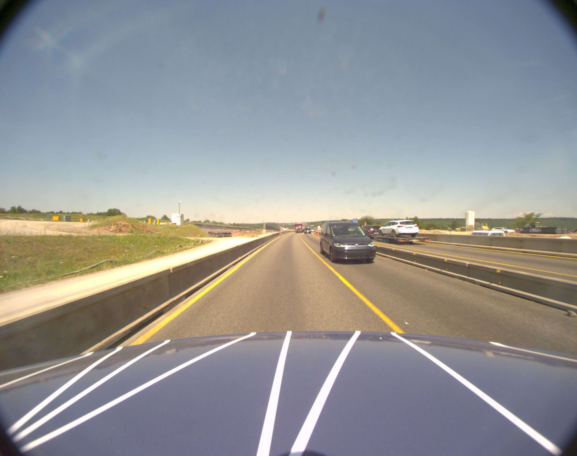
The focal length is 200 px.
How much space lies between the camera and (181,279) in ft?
15.6

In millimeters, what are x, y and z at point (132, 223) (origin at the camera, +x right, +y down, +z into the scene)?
(-22959, -999, 29557)

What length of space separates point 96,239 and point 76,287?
39.6 feet

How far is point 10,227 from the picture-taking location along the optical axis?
68.0ft

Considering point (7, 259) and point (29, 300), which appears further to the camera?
point (7, 259)

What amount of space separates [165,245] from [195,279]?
2041 cm

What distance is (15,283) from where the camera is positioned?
8.06m

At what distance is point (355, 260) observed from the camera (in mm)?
9945

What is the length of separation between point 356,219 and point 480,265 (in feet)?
159

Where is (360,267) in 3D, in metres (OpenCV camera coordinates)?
(2.90, 1.49, 8.22)

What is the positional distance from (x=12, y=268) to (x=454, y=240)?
82.1ft

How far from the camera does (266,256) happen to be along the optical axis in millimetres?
12173

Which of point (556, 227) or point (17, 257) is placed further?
point (556, 227)

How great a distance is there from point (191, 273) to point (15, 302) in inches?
187

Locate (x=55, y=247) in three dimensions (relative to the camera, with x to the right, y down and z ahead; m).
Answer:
(-14.44, 1.04, 12.47)

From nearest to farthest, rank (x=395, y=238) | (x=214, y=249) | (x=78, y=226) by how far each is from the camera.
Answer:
1. (x=395, y=238)
2. (x=214, y=249)
3. (x=78, y=226)

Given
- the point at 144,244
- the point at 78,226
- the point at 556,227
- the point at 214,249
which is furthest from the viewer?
the point at 556,227

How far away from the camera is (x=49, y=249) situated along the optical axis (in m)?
12.1

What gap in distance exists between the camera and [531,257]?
9427 mm

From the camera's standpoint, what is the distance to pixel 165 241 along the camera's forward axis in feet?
77.3

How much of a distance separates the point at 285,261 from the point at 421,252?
815 cm

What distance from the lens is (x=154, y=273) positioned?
27.6ft

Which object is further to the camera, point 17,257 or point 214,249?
point 214,249
